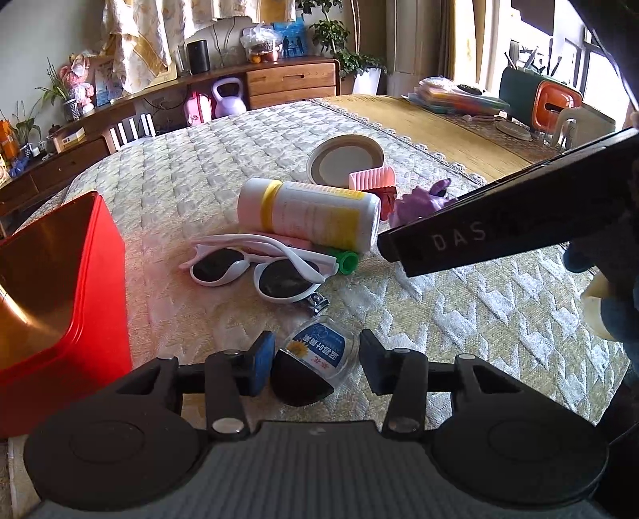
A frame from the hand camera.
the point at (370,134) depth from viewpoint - 41.5cm
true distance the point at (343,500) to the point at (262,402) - 11.8cm
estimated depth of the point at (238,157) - 37.4cm
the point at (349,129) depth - 43.3cm
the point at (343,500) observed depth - 4.0cm
